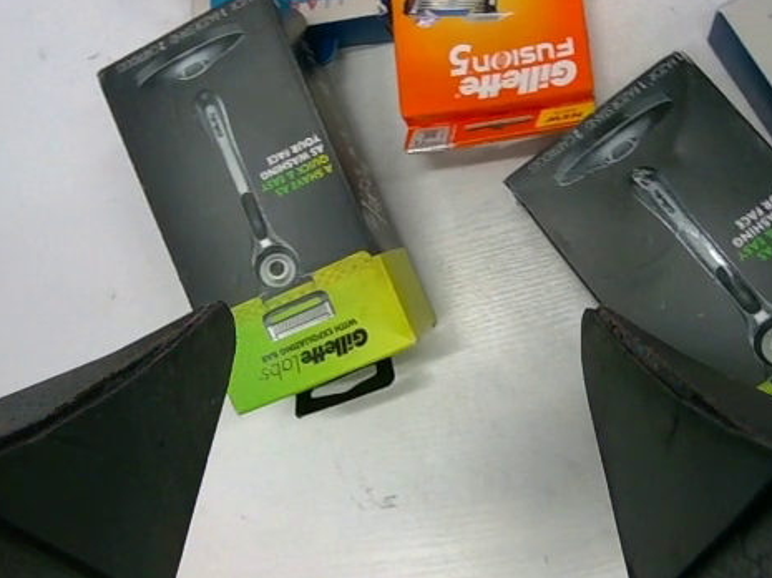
When the orange pack at [492, 50] and the black-and-lime pack at [691, 230] are compared by distance to the fingertips, the closer is the black-and-lime pack.
